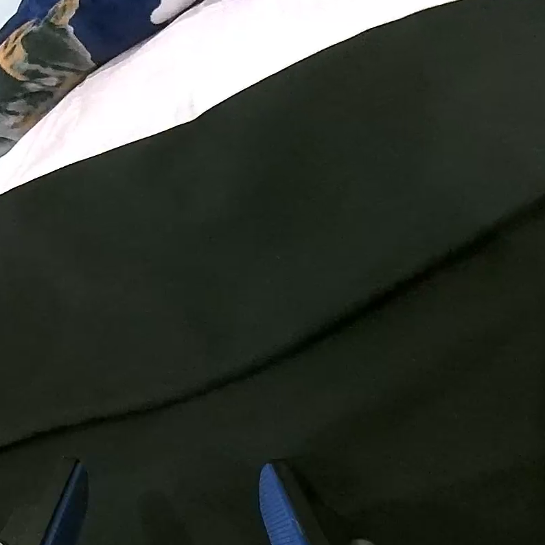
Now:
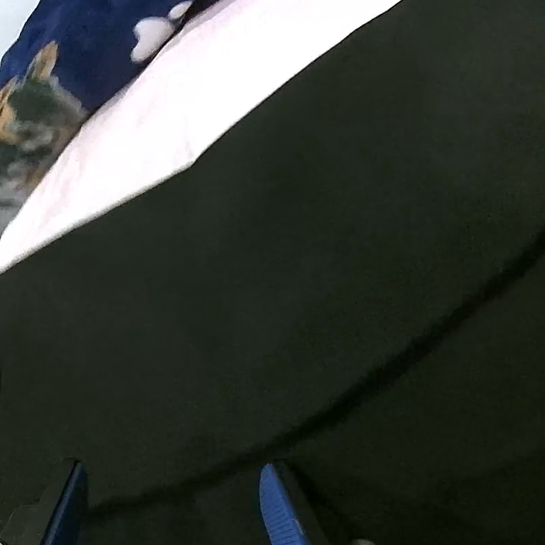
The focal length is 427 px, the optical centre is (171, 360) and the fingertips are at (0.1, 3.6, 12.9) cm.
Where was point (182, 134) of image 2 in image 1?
[187, 94]
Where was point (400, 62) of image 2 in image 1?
[401, 67]
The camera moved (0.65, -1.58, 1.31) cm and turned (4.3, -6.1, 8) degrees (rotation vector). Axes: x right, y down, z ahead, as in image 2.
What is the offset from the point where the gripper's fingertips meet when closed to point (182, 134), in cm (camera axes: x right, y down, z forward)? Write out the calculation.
Same point in image 1: (187, 94)
Lens distortion: too large to triangulate
Estimated depth ≈ 22.6 cm
Right of the camera ≈ 0.6 cm
Down from the camera ≈ -13.3 cm
From the fingertips = (right, down, depth) - fingertips = (0.6, -13.3, 22.6) - (0.1, 3.6, 12.9) = (0.5, -16.9, 9.7) cm
Between the fingers? no
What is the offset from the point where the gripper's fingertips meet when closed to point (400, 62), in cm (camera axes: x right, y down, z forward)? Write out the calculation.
Same point in image 1: (401, 67)
Lens distortion: too large to triangulate
Estimated depth ≈ 11.5 cm
Right of the camera ≈ 8.7 cm
Down from the camera ≈ -11.4 cm
From the fingertips = (right, down, depth) - fingertips = (8.7, -11.4, 11.5) - (0.1, 3.6, 12.9) = (8.6, -15.0, -1.4) cm
Between the fingers? no
